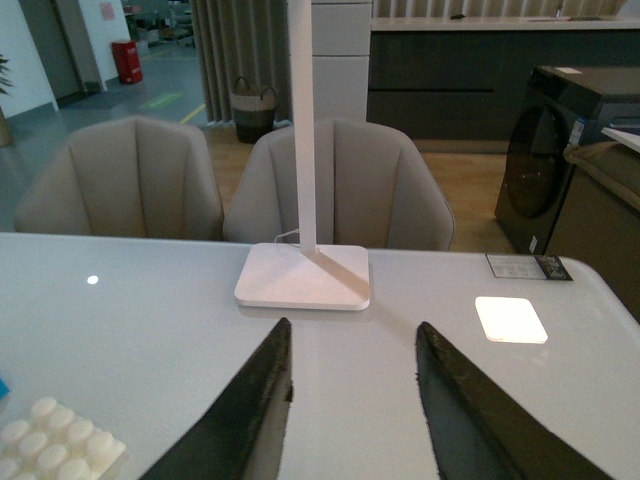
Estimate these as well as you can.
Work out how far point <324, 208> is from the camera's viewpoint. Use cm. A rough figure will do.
98 cm
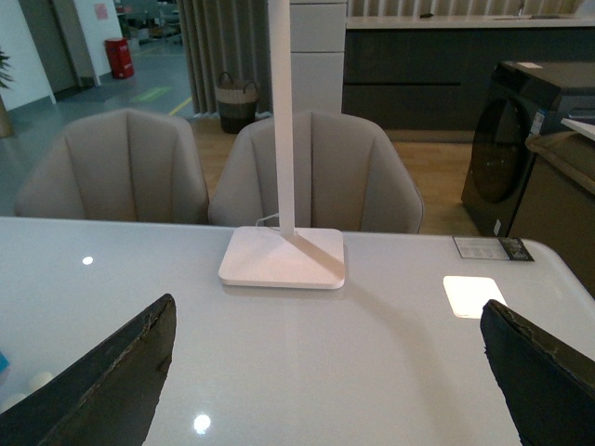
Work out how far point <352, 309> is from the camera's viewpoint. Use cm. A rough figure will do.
61 cm
